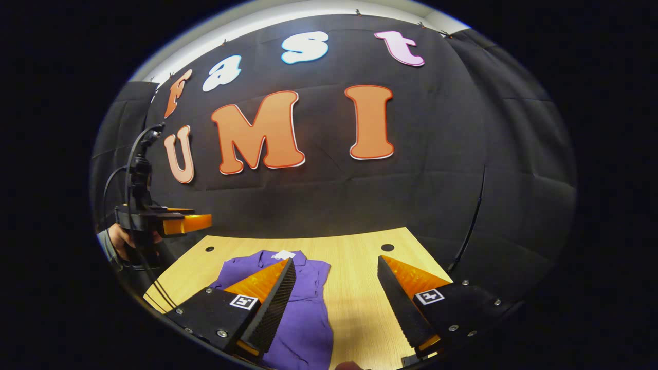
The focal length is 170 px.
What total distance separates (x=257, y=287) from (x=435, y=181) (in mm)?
710

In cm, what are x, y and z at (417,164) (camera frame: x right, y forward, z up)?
(33.5, 56.4, 11.1)

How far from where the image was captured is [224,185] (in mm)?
580

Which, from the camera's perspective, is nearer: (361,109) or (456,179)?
(361,109)

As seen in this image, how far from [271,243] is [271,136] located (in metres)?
0.516

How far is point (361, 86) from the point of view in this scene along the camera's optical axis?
1.462ft

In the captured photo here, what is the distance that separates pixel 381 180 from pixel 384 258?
494 millimetres

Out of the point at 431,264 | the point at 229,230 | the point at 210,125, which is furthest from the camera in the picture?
the point at 229,230

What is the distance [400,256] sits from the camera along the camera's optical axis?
19.65 inches

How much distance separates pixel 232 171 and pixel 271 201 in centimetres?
20.7

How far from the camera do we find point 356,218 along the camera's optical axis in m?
0.671

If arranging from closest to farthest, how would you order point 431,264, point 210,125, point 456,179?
point 431,264 → point 210,125 → point 456,179

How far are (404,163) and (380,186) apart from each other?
137mm

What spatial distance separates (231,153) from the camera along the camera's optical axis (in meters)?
0.520

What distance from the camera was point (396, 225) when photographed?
691 mm

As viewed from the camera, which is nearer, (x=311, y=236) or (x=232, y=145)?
(x=232, y=145)

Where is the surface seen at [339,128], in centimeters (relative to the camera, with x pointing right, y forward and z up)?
(3.1, 50.6, 22.6)

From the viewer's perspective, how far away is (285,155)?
1.752 ft

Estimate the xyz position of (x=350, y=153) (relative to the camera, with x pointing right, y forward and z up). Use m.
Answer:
(0.069, 0.542, 0.137)

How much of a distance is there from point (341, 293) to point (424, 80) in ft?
2.880

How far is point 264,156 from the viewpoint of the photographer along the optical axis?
531mm

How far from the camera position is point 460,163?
0.530m

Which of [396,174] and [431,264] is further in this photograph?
[396,174]
